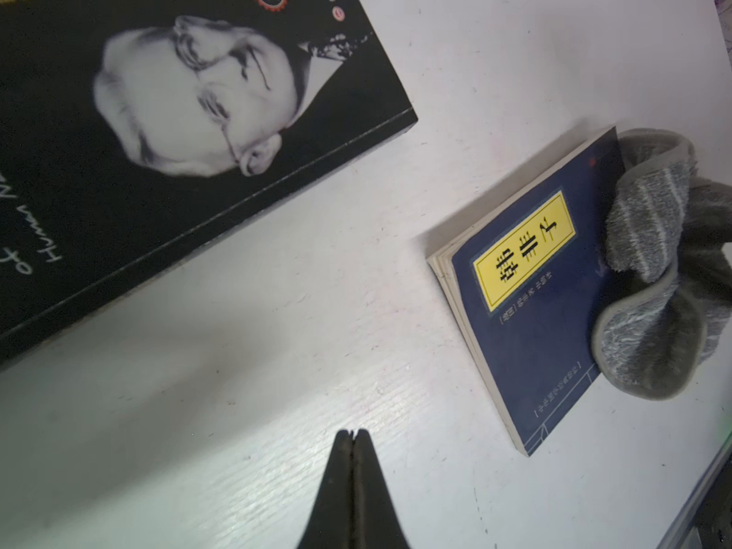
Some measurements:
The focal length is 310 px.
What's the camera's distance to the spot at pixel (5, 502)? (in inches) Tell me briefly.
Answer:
Estimated at 3.8 inches.
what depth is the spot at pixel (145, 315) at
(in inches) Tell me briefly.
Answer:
About 4.5 inches from the camera.
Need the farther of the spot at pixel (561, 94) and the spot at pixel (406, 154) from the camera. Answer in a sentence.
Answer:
The spot at pixel (561, 94) sits farther back.
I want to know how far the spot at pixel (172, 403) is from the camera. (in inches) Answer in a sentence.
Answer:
It's 4.5 inches away.
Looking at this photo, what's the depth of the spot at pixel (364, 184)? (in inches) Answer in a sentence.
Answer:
It's 6.1 inches away.
